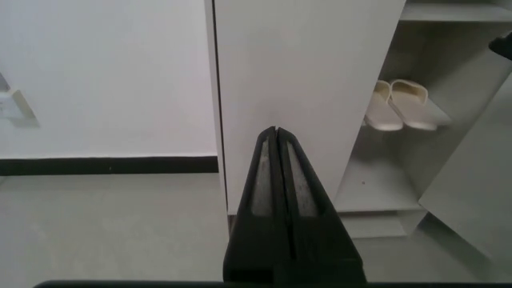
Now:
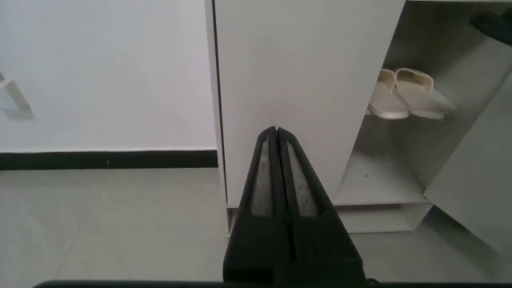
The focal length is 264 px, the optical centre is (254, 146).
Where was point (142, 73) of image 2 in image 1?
[145, 82]
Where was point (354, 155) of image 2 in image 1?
[352, 160]
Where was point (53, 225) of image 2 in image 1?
[56, 230]
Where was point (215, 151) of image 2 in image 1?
[216, 156]
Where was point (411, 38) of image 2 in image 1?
[407, 50]
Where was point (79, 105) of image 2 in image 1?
[83, 113]
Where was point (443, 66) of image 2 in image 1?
[437, 77]
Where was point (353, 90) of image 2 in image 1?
[350, 104]
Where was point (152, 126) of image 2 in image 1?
[154, 133]
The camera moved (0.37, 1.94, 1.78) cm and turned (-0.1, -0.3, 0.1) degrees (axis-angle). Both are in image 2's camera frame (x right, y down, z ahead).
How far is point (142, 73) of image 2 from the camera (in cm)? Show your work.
In image 1: (145, 82)
Lens distortion: small
With the camera's turn undone = (145, 82) rotated by (0.1, 0.3, -0.1) degrees = (146, 82)
Parallax in y = 82 - 73 = 9 px, too small to triangulate
Depth by eye ≈ 68.8 cm
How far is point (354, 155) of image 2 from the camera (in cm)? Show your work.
In image 1: (352, 160)
Lens distortion: small
With the camera's turn undone = (352, 160) rotated by (0.1, 0.3, -0.1) degrees = (354, 159)
Parallax in y = 159 - 155 = 4 px, too small to triangulate
Depth by eye ≈ 75.8 cm
